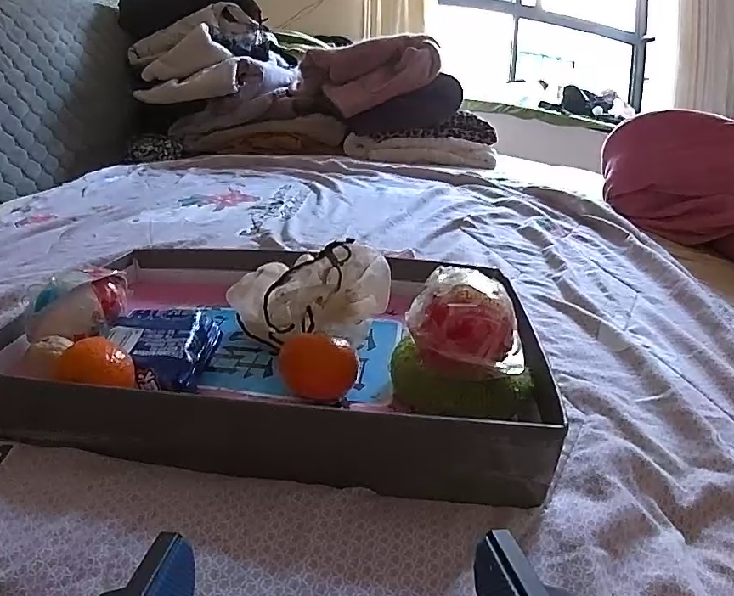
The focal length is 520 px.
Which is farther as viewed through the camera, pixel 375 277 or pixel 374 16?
pixel 374 16

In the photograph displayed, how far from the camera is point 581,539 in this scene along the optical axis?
0.164 meters

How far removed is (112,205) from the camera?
677mm

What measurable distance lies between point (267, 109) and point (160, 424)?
1.285m

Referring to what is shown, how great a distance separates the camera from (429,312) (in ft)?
0.757

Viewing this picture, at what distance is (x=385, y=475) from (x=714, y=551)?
144 mm

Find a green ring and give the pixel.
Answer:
(463, 393)

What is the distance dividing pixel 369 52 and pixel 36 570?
1.330m

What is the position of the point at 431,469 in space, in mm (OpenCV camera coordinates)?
(25, 64, 189)

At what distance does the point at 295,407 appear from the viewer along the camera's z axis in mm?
186

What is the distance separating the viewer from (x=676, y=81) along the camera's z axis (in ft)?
7.779

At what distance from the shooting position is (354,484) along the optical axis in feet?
0.634

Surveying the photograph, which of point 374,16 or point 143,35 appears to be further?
point 374,16

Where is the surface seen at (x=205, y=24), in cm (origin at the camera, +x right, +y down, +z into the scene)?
(-41.7, -77.2, 124.4)

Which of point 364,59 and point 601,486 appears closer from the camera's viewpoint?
point 601,486

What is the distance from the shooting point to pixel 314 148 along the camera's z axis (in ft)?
4.344

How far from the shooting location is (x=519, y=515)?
0.183 meters

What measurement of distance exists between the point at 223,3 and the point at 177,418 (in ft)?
4.929
